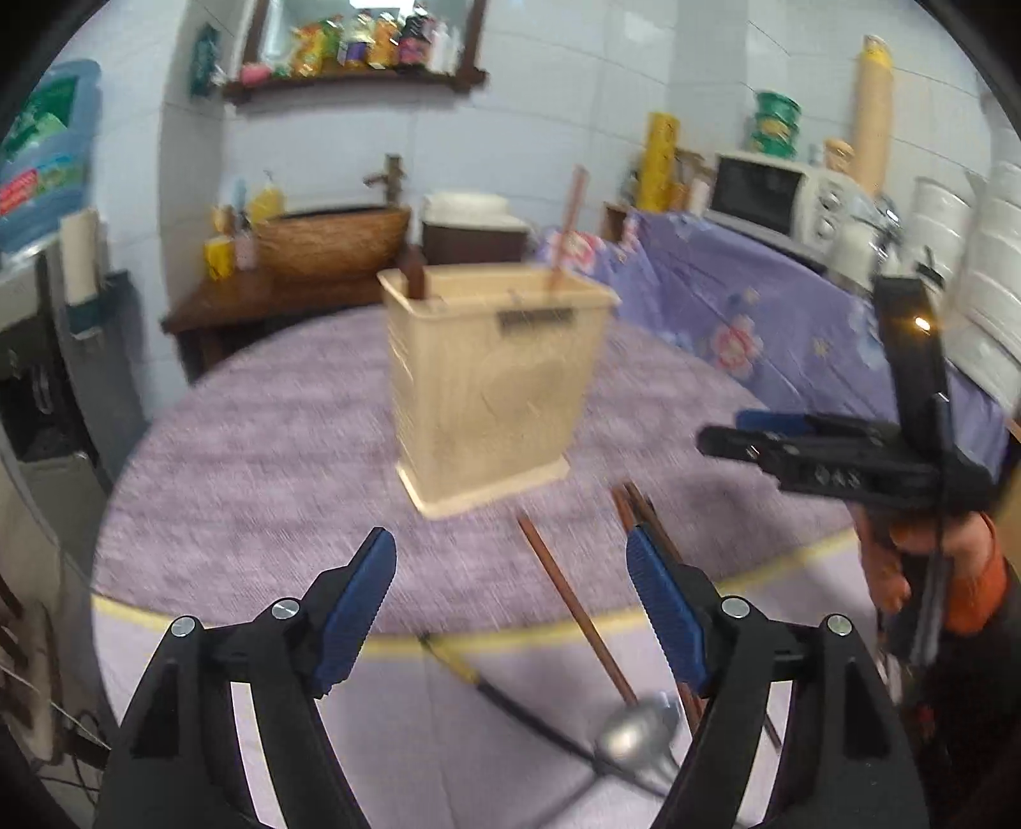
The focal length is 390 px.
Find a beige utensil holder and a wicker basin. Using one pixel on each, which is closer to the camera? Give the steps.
Beige utensil holder: at (485, 383), depth ≈ 22.5 cm
Wicker basin: at (332, 240), depth ≈ 64.4 cm
Depths: 22.5 < 64.4
Answer: beige utensil holder
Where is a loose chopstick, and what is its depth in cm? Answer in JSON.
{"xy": [575, 606], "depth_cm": 22.4}
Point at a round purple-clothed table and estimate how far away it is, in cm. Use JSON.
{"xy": [256, 447], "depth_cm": 30.1}
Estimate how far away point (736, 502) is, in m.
0.318
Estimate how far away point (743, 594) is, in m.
0.236
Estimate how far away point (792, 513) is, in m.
0.307
